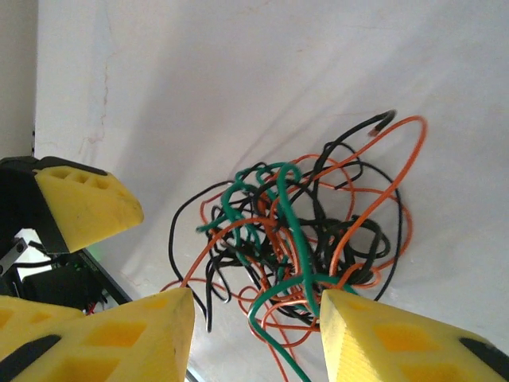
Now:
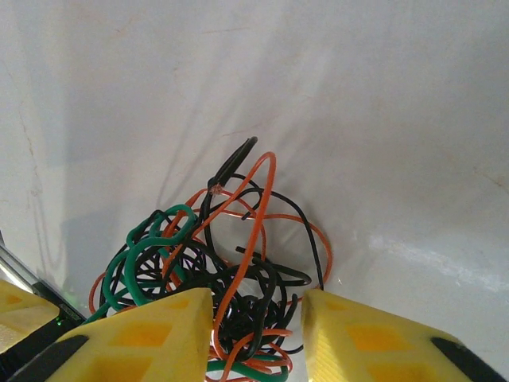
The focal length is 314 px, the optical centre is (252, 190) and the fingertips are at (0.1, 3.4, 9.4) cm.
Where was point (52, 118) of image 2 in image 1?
[142, 73]
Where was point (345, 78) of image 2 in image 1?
[470, 85]
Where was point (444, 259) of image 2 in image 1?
out of view
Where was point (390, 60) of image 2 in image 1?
out of view
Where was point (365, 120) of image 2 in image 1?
[479, 123]
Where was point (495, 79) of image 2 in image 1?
out of view
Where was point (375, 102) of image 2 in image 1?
[494, 109]
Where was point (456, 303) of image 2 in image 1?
out of view
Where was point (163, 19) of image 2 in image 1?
[303, 7]
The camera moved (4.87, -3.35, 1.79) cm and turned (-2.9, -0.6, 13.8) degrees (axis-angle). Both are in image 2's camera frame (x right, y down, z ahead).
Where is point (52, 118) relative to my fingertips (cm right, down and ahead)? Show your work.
In image 1: (142, 73)
Lens distortion: small
Without the rotation = (142, 73) rotated by (2.9, 0.6, -13.8) degrees = (117, 85)
Disparity in x = 117 − 52 = 65 px
Pixels from centre = 117 − 252 = -135 px
Depth = (focal length × move right − pixels from centre × move ahead) / disparity = (314 × 4.87 − (-135) × 1.79) / 65 = (1529.18 − (-241.65)) / 65 = 1770.83 / 65 = 27.2 cm
Right of the camera ≈ -17.6 cm
Down from the camera ≈ -6.4 cm
From the fingertips = (right, down, depth) − fingertips = (-17.6, -6.4, 27.2) − (0.1, 3.4, 9.4) = (-17.7, -9.8, 17.8) cm
Between the fingers? no
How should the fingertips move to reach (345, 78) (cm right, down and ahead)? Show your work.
In image 1: (470, 85)
Lens distortion: small
Without the rotation = (470, 85) rotated by (2.9, 0.6, -13.8) degrees = (446, 15)
Disparity in x = 446 − 345 = 101 px
Pixels from centre = 446 − 252 = 194 px
Depth = (focal length × move right − pixels from centre × move ahead) / disparity = (314 × 4.87 − 194 × 1.79) / 101 = (1529.18 − 347.26) / 101 = 1181.92 / 101 = 11.7 cm
Right of the camera = (x − centre x) × depth / focal length = (345 − 252) × 11.7 / 314 = 3.5 cm
Down from the camera = (y − centre y) × depth / focal length = (78 − 190) × 11.7 / 314 = -4.2 cm
From the fingertips = (right, down, depth) − fingertips = (3.5, -4.2, 11.7) − (0.1, 3.4, 9.4) = (3.4, -7.6, 2.3) cm
Between the fingers? no
